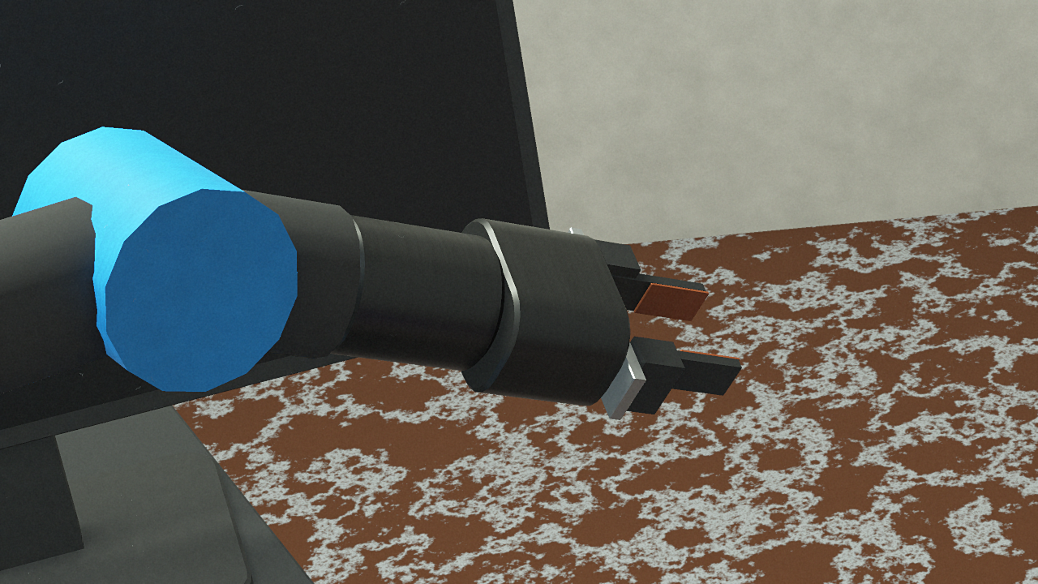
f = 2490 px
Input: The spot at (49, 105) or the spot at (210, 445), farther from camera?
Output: The spot at (210, 445).
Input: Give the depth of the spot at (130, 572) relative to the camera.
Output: 133 centimetres.
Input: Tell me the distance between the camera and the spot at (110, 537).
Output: 136 centimetres.
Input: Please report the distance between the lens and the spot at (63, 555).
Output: 135 centimetres.
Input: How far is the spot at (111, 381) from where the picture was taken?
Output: 131 centimetres.
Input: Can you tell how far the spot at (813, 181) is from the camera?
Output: 339 centimetres.
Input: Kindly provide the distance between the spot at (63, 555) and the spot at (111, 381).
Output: 11 centimetres.
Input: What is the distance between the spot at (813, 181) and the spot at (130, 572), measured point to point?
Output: 217 centimetres.
